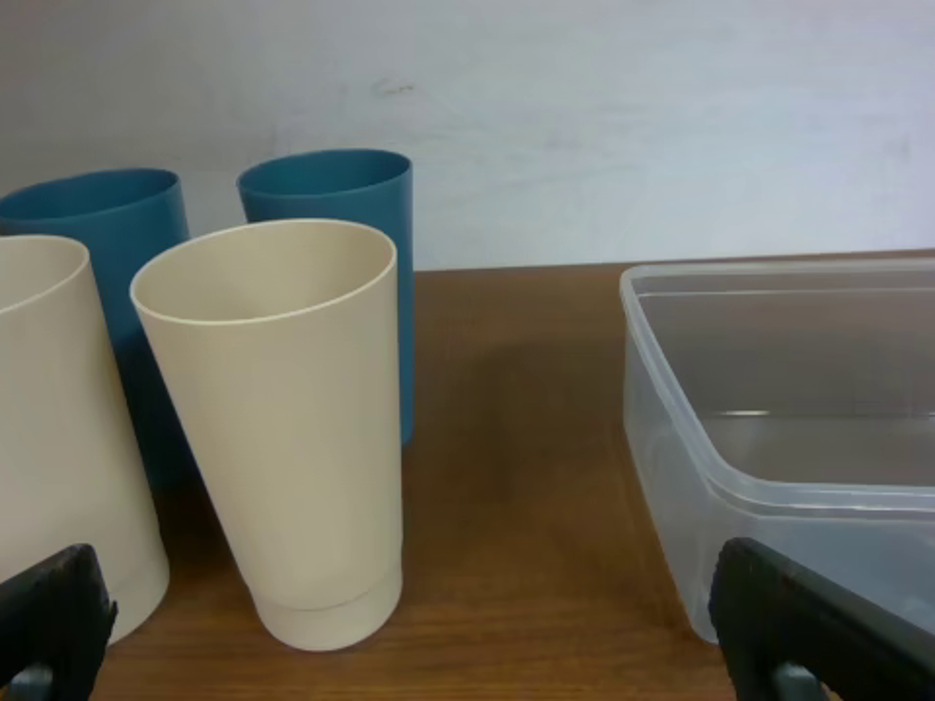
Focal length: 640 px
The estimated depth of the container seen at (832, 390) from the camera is fifteen inches.
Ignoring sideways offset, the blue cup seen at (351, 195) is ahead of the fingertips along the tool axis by nine inches.
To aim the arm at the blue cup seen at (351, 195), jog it one inch to the left and zero inches up.
